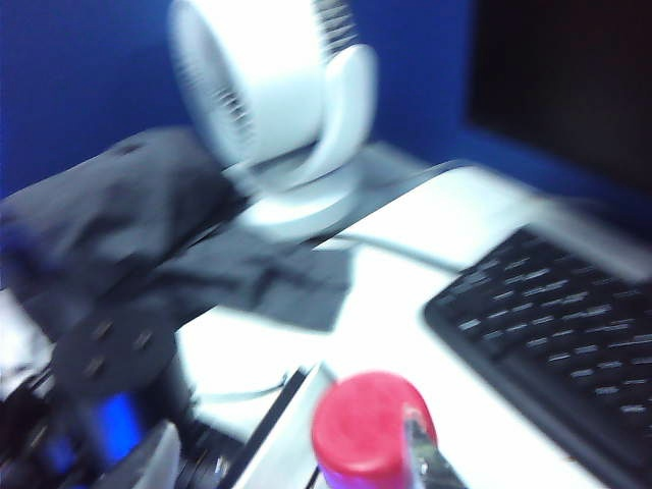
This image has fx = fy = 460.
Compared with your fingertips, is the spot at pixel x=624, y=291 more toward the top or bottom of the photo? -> Top.
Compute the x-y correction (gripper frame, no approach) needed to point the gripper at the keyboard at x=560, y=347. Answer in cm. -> 18.4 cm right / 17.9 cm down.
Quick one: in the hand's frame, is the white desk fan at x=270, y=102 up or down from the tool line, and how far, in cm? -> 4.4 cm down.
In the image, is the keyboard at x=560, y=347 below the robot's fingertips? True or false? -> False.
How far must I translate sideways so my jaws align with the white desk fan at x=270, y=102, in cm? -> 6.3 cm left.
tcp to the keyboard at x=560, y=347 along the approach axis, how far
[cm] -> 20.9 cm.
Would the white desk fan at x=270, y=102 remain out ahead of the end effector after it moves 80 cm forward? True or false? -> False.
